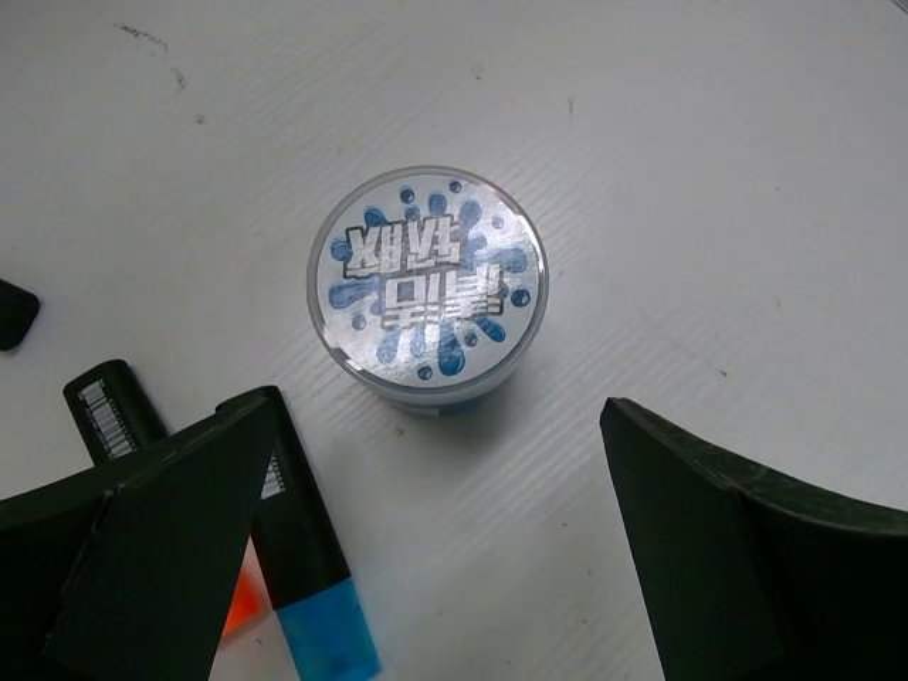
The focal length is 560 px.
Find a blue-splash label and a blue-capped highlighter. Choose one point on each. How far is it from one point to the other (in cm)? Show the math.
Blue-splash label: at (430, 273), depth ≈ 14.4 cm
Blue-capped highlighter: at (298, 546), depth ≈ 18.4 cm
Gap in the image plane ≈ 9.7 cm
Depth gap = 18.4 − 14.4 = 4.0 cm
Straight-line distance = √(gap in the image plane² + depth gap²) = √(9.7² + 4.0²) = 10.5 cm
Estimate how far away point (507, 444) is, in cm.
20.5
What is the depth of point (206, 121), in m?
0.23
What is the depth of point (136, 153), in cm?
22.4
